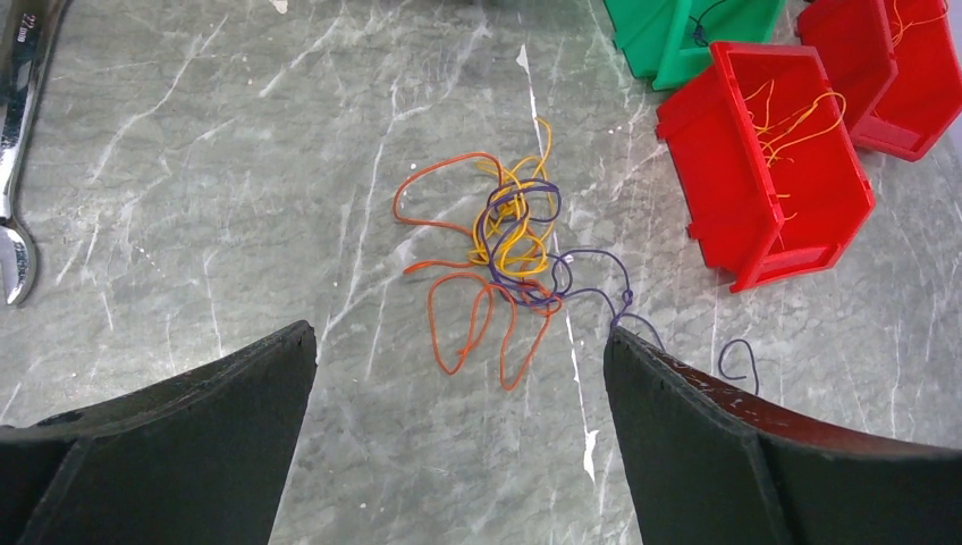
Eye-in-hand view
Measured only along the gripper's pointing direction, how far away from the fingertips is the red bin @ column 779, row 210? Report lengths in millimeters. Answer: roughly 168mm
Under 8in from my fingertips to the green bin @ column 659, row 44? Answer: nope
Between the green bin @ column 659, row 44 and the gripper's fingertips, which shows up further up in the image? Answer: the green bin @ column 659, row 44
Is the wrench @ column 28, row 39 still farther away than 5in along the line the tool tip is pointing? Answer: yep
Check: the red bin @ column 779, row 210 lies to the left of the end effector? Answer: nope
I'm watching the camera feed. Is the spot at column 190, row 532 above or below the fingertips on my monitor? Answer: below
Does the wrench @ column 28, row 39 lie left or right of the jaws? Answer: left
